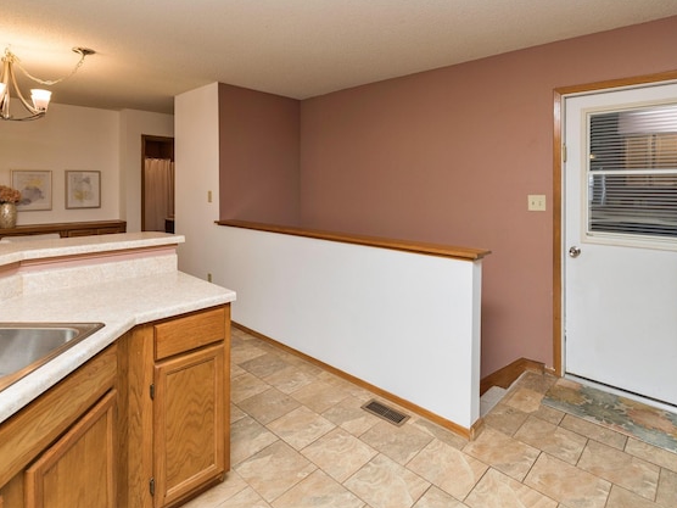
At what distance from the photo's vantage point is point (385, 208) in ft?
13.0

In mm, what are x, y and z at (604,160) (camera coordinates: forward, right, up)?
(2826, 1650, 583)

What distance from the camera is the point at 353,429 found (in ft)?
7.67

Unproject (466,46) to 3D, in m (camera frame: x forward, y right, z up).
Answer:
(3.00, 0.85, 1.38)

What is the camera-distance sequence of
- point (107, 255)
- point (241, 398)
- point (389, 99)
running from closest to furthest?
point (107, 255) → point (241, 398) → point (389, 99)

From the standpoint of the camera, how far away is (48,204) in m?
4.87

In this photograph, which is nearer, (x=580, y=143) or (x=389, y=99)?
(x=580, y=143)

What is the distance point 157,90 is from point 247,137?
39.0 inches

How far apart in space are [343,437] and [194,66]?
9.49 feet

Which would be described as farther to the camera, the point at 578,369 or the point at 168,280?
the point at 578,369

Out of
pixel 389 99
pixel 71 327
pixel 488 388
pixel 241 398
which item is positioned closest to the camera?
pixel 71 327

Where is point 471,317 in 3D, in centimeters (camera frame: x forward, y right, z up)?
(220, 65, -31)

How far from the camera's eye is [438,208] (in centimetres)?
359

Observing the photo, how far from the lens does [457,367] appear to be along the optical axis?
2.29 meters

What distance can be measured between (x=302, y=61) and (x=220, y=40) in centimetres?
68

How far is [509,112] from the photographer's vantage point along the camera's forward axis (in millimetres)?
3133

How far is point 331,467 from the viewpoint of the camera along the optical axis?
6.64ft

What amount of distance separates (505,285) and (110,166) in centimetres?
471

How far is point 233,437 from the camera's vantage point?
2222mm

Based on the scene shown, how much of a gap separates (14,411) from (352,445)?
5.28 feet

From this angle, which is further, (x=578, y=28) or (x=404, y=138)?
(x=404, y=138)

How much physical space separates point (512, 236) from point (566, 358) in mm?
885

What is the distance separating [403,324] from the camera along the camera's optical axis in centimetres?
254
